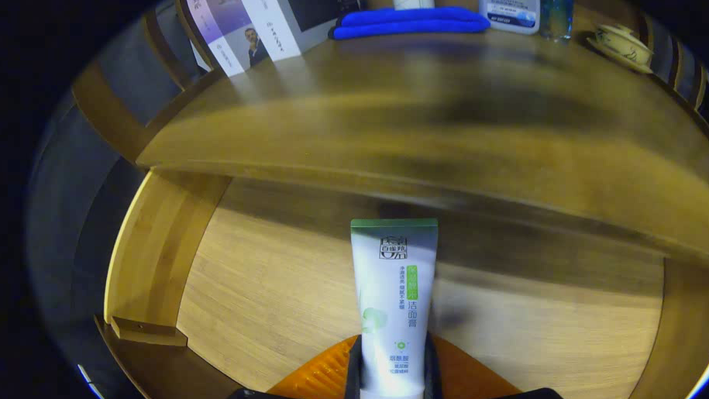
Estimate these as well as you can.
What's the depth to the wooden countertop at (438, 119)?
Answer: 99mm
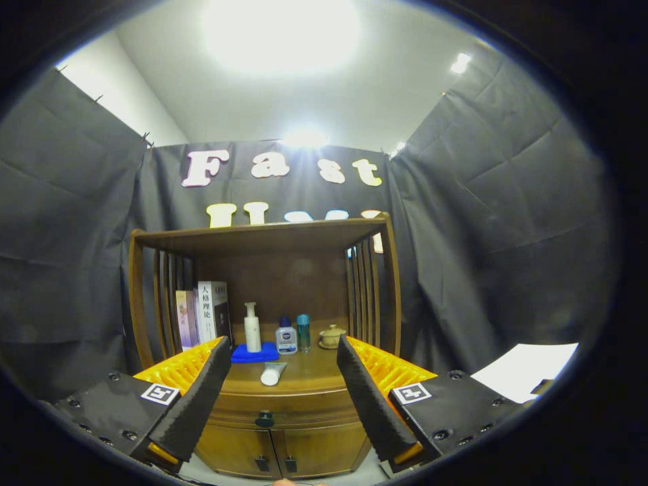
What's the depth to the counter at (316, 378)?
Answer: 419mm
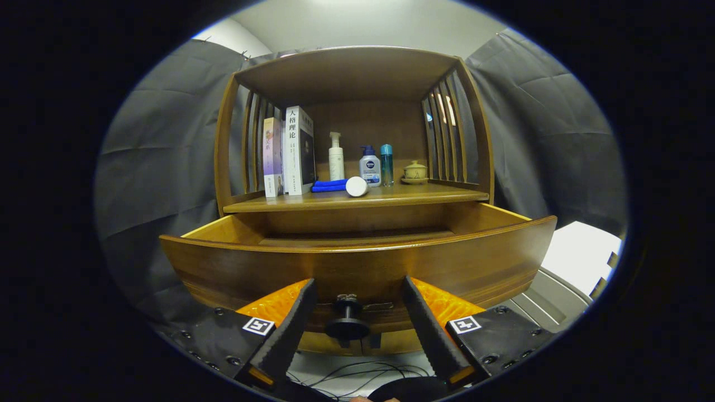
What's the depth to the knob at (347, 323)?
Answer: 107mm
